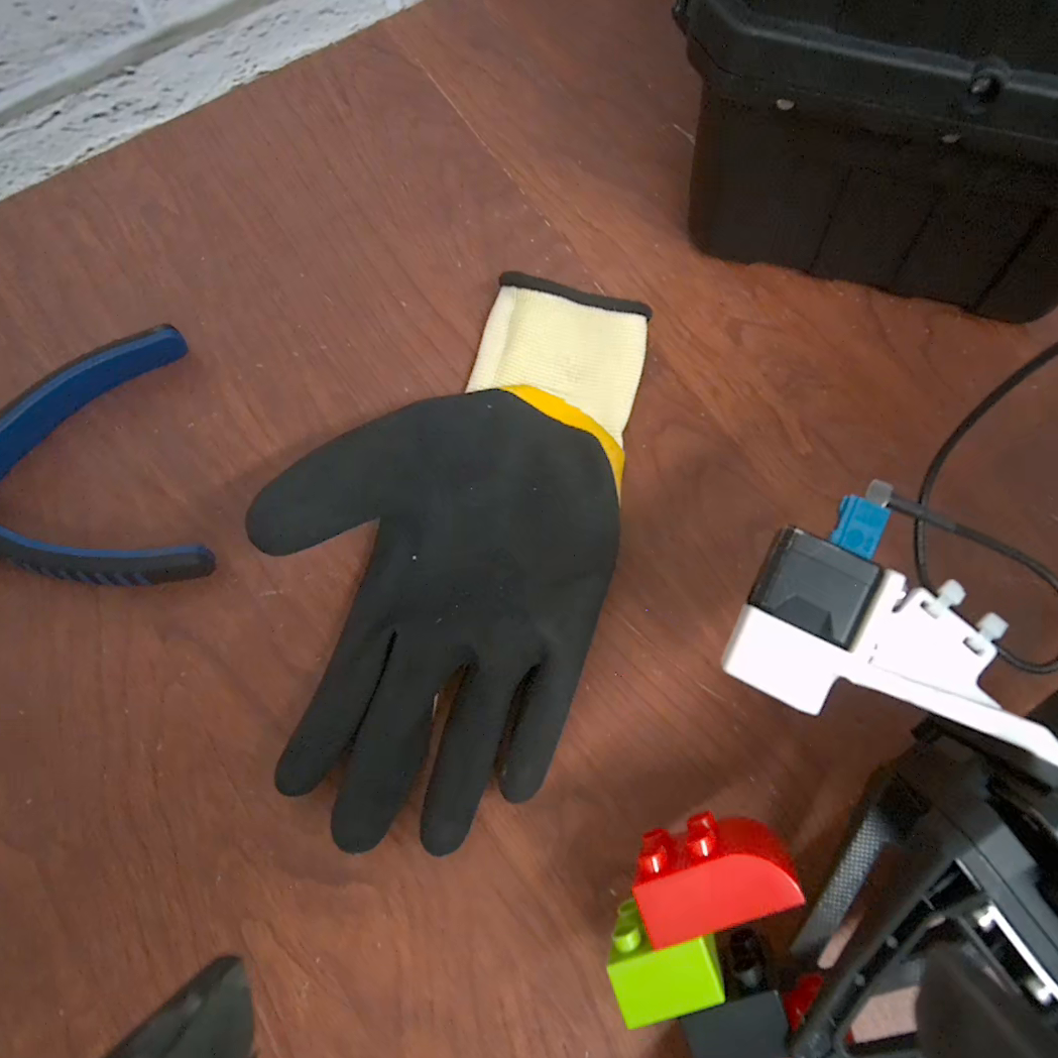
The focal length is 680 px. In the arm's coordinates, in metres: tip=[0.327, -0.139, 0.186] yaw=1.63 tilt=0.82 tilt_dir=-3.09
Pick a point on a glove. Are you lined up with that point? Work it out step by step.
Glove: at (481, 476)
Going straight down, the gripper lands at: (587, 898)
Offset right in the picture ~ -0.046 m
Offset up in the picture ~ 0.157 m
Picture right, in the arm's axes = (cos(yaw), sin(yaw)) = (cos(1.63), sin(1.63)) = (-0.059, 0.998)
Picture up, in the arm's axes = (-sin(yaw), cos(yaw)) = (-0.998, -0.059)
Move = offset right * picture right + offset up * picture up = -0.046 * (-0.059, 0.998) + 0.157 * (-0.998, -0.059) = (-0.154, -0.055) m
Goal = tip + move = (0.327, -0.139) + (-0.154, -0.055) = (0.173, -0.194) m
Length of the move = sqrt((-0.154)**2 + (-0.055)**2) = 0.164 m
Lined up (within 0.02 m)? 0.164 >= 0.02, so no
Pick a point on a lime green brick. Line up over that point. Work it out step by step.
Lime green brick: at (663, 980)
Going straight down, the gripper lands at: (587, 898)
Offset right in the picture ~ 0.022 m
Offset up in the picture ~ -0.018 m
Picture right, in the arm's axes = (cos(yaw), sin(yaw)) = (cos(1.63), sin(1.63)) = (-0.059, 0.998)
Picture up, in the arm's axes = (-sin(yaw), cos(yaw)) = (-0.998, -0.059)
Move = offset right * picture right + offset up * picture up = 0.022 * (-0.059, 0.998) + (-0.018) * (-0.998, -0.059) = (0.017, 0.023) m
Goal = tip + move = (0.327, -0.139) + (0.017, 0.023) = (0.344, -0.116) m
Length of the move = sqrt(0.017**2 + 0.023**2) = 0.029 m
Lined up before moving (within 0.02 m)? 0.029 >= 0.02, so no
